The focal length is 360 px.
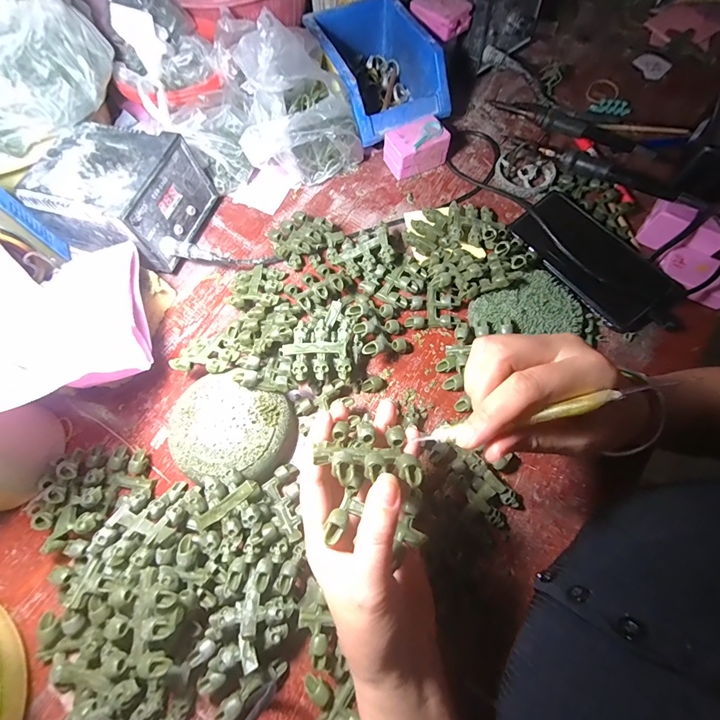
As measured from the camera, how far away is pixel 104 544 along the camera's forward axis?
27.8cm

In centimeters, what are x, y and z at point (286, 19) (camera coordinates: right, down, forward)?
(-10.0, -45.9, 48.1)

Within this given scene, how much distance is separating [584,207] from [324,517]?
43.0 centimetres

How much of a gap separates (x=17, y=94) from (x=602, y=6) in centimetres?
79.6

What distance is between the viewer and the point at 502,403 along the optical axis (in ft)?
0.630

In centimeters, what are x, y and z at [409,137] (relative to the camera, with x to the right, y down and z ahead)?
(5.8, -26.1, 41.9)

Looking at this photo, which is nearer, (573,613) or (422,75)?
(573,613)

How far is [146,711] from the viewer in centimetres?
24.3

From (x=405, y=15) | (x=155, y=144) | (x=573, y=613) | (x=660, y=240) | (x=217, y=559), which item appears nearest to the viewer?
(x=573, y=613)

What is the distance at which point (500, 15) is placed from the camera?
0.451 meters

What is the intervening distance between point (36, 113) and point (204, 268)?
20.1cm

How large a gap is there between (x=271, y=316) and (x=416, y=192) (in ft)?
0.785

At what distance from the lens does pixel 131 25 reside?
1.313 feet

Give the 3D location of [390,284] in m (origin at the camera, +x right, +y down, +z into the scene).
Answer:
(0.032, -0.079, 0.375)

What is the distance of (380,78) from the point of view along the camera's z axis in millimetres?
489

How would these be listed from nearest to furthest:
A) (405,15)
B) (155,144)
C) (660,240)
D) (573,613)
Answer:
(573,613) → (155,144) → (660,240) → (405,15)

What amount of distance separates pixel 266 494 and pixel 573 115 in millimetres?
597

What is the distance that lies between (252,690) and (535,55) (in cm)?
81.8

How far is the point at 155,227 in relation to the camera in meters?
0.359

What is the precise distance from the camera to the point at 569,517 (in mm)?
305

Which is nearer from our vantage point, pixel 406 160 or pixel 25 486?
pixel 25 486

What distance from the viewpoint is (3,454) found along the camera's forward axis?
0.277 meters

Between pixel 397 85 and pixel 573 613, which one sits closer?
pixel 573 613
